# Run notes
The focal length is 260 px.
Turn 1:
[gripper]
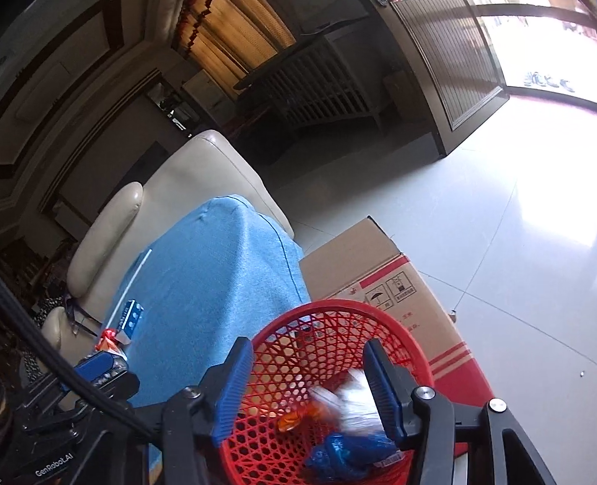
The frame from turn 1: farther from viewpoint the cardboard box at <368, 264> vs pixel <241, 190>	Pixel <241, 190>.
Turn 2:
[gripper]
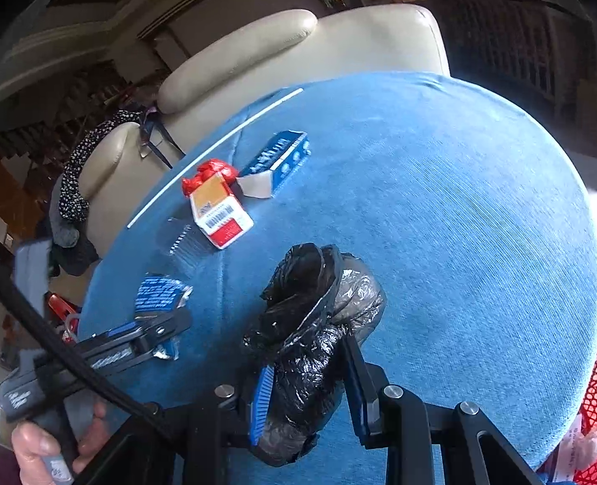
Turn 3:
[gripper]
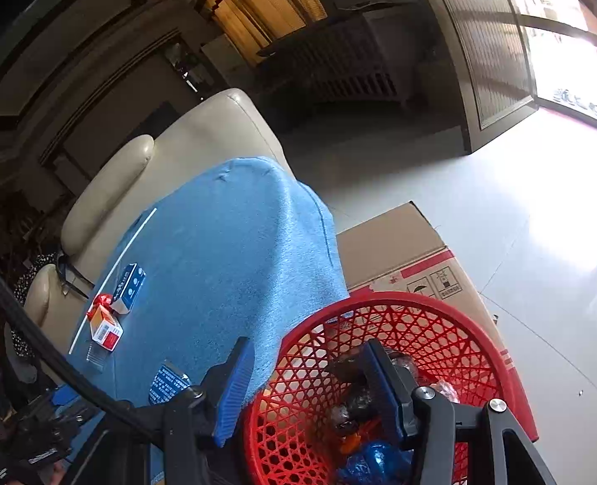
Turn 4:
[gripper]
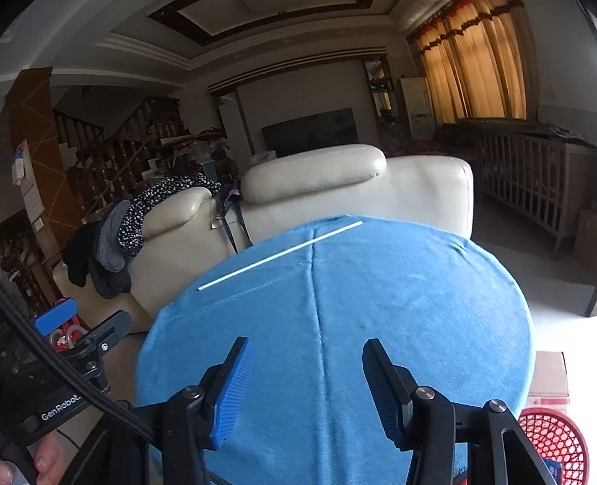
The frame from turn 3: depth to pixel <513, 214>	0.749 m.
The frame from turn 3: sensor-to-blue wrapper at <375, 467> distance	0.169 m.
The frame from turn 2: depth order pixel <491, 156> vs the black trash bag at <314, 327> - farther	Pixel <491, 156>.
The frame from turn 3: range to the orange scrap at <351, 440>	0.230 m.
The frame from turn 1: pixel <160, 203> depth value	0.857 m.
